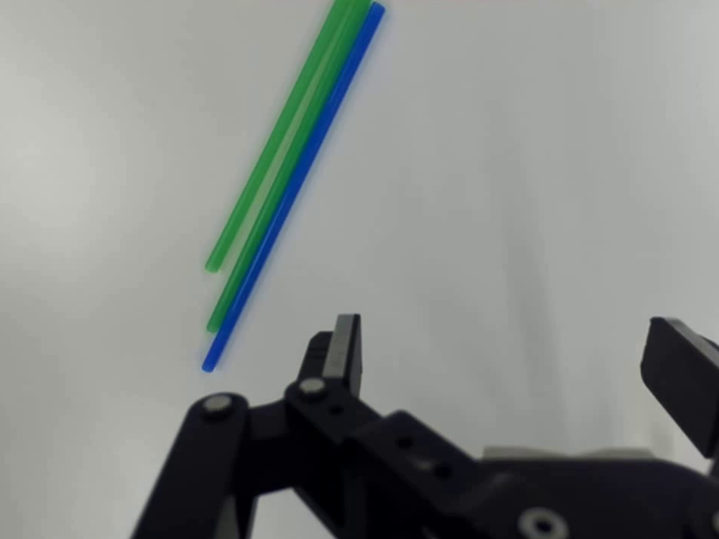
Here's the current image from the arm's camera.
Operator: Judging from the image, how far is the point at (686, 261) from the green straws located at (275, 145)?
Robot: Straight line: 26.2 cm.
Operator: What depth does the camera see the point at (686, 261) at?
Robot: Somewhere near 31.0 cm.
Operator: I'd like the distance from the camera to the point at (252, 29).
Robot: 29.8 cm or so.
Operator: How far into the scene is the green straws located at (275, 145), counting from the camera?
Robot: About 31.2 cm.
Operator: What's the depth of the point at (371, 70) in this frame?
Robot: About 29.8 cm from the camera.
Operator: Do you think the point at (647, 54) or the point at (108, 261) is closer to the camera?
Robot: Pretty sure it's the point at (647, 54).
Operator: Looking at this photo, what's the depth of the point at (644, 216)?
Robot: Close to 30.5 cm.
